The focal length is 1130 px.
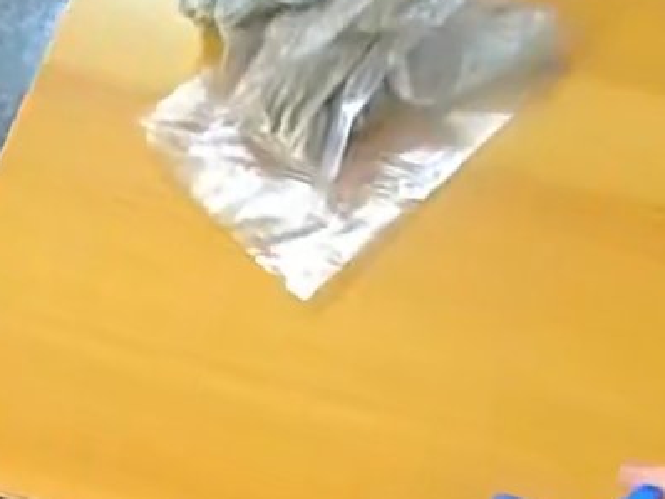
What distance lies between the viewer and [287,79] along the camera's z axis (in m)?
0.424

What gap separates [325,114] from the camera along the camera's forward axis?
42.7 centimetres

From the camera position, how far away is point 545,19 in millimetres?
434

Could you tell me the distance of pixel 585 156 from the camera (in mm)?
469

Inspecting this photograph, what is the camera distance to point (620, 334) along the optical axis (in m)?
0.463

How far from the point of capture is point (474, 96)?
1.438 feet

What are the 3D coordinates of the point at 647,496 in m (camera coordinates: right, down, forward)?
(0.080, 0.062, 0.290)

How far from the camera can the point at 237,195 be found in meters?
0.430

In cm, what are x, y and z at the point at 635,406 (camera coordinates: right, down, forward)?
(12.2, 6.3, 45.8)

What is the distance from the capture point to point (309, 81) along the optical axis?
1.392 ft

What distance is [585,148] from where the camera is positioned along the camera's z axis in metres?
0.469

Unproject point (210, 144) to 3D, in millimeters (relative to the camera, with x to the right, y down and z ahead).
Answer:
(-48, -41, 440)
